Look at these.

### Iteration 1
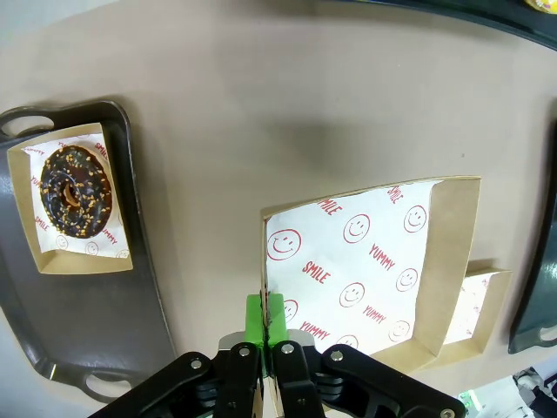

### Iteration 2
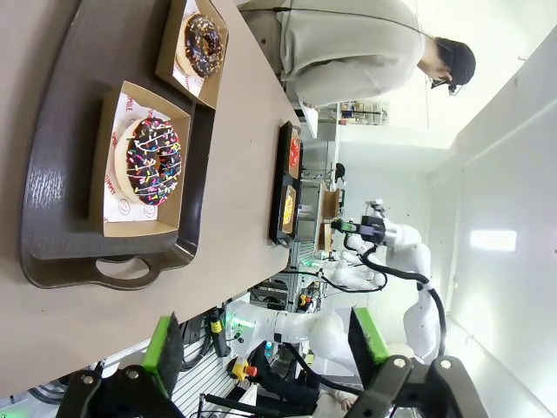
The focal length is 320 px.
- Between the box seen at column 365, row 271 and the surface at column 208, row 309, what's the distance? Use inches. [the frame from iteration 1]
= 9.1
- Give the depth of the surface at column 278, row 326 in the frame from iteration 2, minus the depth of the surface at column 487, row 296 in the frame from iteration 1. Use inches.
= 28.3
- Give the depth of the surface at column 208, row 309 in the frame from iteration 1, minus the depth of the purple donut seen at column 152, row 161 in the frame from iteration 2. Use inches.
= 2.0
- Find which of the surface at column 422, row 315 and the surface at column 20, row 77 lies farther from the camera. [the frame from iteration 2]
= surface at column 422, row 315
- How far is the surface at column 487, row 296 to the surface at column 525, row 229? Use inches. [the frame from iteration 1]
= 4.1
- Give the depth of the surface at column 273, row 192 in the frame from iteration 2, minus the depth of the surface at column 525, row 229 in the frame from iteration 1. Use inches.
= 25.0
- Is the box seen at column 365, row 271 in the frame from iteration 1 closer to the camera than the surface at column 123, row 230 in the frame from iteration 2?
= Yep
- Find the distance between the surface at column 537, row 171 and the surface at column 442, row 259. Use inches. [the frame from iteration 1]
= 10.4
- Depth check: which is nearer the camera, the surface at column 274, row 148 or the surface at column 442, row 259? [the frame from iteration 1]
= surface at column 442, row 259
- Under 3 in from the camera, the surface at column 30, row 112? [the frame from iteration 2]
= Nope
